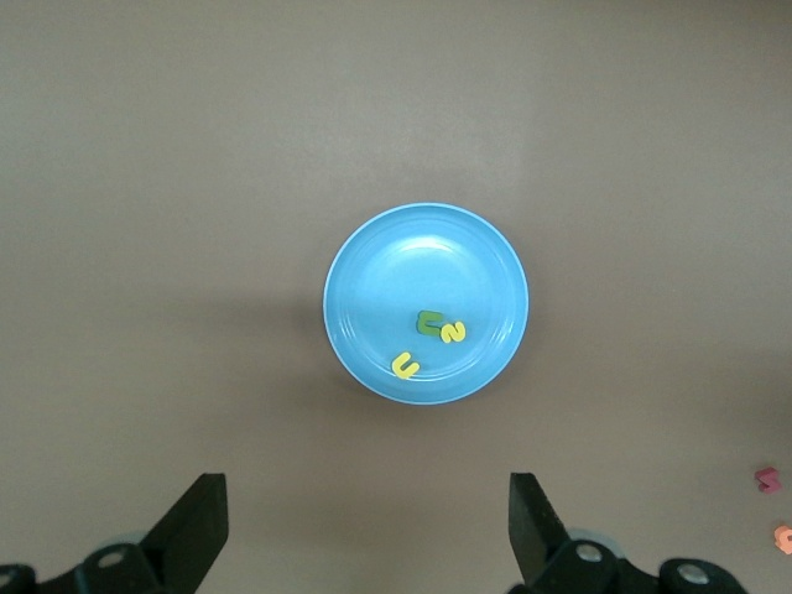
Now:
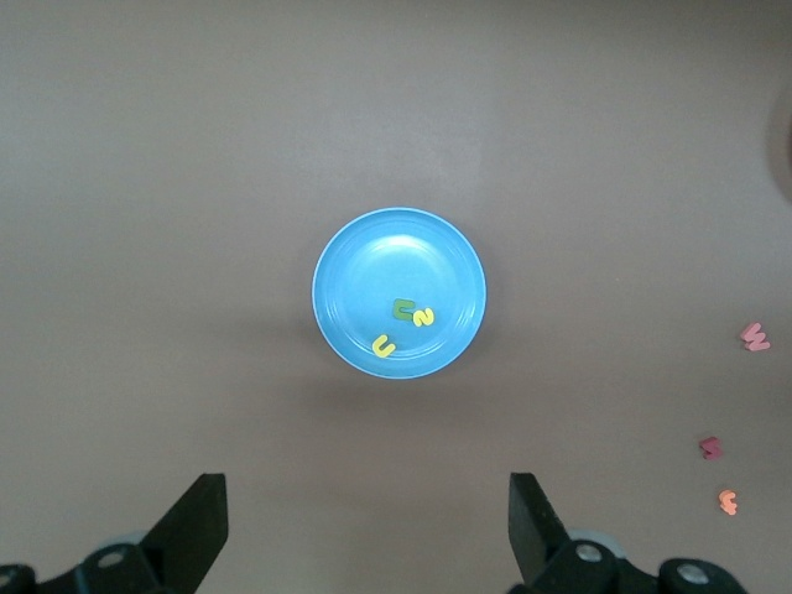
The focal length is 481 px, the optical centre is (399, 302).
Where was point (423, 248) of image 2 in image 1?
[455, 251]
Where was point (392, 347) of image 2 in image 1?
[416, 366]
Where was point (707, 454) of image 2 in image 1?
[763, 487]
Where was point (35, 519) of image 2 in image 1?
out of view
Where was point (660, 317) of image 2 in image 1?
[719, 333]
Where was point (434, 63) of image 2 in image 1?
[474, 31]
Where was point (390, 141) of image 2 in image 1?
[418, 123]
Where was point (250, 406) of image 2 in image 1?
[245, 434]
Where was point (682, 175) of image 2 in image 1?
[752, 171]
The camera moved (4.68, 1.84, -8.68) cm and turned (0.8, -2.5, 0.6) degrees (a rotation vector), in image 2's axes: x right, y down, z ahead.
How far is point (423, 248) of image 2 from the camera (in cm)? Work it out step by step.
Same point in image 1: (455, 251)
Lens distortion: small
Without the rotation = (455, 251) rotated by (-0.8, 2.5, -0.6) degrees = (476, 257)
Disparity in x = 476 - 423 = 53 px
Pixels from centre = 476 - 399 = 77 px
Depth = (focal length · move right - pixels from centre · move ahead) / disparity = (481 · 4.68 - 77 · (-8.68)) / 53 = (2251.08 - (-668.36)) / 53 = 2919.44 / 53 = 55.1 cm
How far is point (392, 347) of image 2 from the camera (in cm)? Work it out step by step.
Same point in image 1: (416, 366)
Lens distortion: small
Without the rotation = (416, 366) rotated by (-0.8, 2.5, -0.6) degrees = (438, 373)
Disparity in x = 438 - 392 = 46 px
Pixels from centre = 438 - 399 = 39 px
Depth = (focal length · move right - pixels from centre · move ahead) / disparity = (481 · 4.68 - 39 · (-8.68)) / 46 = (2251.08 - (-338.52)) / 46 = 2589.6 / 46 = 56.3 cm
